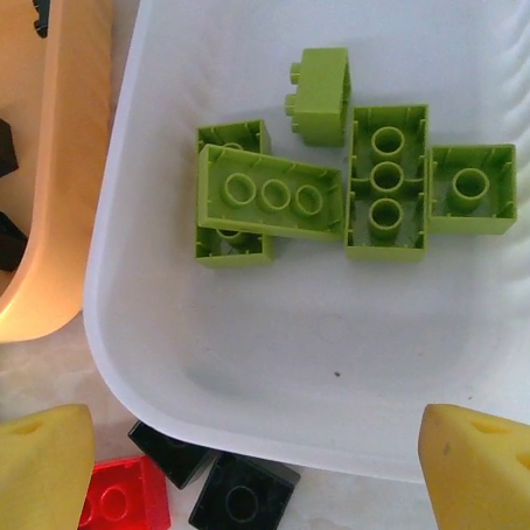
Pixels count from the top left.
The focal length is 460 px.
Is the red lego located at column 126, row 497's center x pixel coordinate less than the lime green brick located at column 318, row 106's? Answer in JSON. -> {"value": "yes"}
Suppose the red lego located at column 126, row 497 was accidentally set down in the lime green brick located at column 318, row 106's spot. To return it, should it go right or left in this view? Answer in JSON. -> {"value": "left"}
